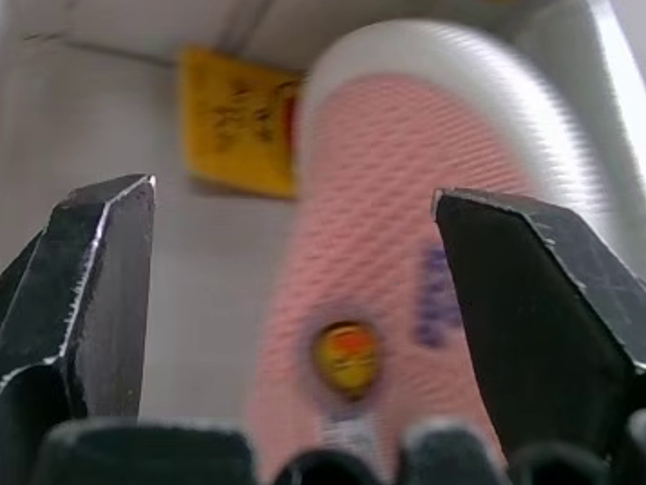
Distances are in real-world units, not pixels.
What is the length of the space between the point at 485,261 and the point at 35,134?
120 mm

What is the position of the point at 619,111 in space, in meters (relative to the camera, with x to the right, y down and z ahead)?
(0.061, -0.027, 0.151)

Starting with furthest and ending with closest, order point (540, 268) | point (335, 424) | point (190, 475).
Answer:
point (335, 424) > point (540, 268) > point (190, 475)

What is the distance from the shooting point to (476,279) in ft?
0.312

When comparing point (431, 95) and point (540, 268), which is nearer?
point (540, 268)

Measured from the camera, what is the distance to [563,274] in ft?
0.242

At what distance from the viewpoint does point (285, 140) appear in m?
0.194

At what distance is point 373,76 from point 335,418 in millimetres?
73

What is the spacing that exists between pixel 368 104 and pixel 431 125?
0.016 m

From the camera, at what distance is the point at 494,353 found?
0.090m

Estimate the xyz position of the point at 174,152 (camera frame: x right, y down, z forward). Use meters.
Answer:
(-0.039, -0.023, 0.183)

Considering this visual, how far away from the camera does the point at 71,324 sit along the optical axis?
0.204 ft

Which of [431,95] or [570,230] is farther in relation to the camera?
[431,95]

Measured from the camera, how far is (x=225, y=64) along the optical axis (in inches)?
7.45

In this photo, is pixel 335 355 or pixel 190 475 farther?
pixel 335 355

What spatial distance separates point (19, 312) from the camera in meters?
0.064

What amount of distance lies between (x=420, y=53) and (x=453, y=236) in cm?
5.8

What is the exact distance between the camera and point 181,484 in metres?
0.055

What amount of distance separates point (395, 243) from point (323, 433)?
0.040m

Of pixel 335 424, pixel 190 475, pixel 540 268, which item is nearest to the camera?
pixel 190 475

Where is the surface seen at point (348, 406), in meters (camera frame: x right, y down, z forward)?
(0.005, 0.032, 0.144)

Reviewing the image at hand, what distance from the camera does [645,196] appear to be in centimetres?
14.5
